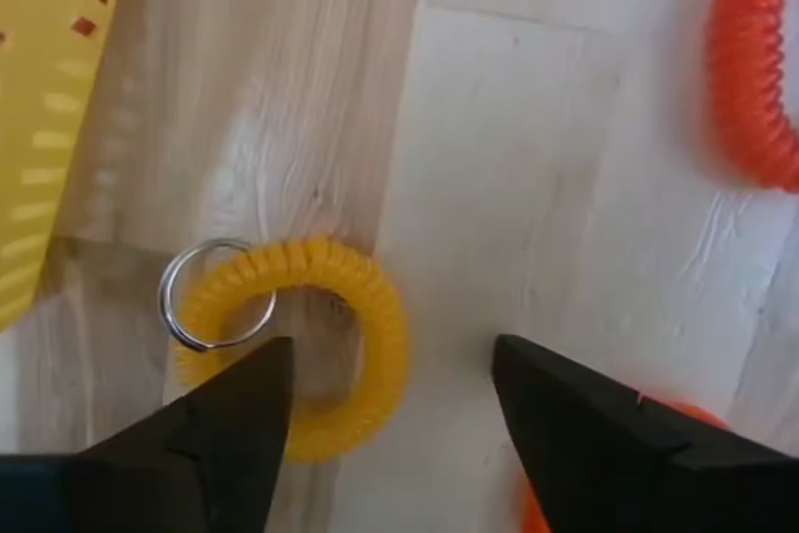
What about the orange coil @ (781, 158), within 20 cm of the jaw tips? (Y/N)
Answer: Y.
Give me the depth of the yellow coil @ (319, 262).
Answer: About 9.5 cm.
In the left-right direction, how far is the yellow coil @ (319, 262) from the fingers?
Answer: 1.8 cm to the left.
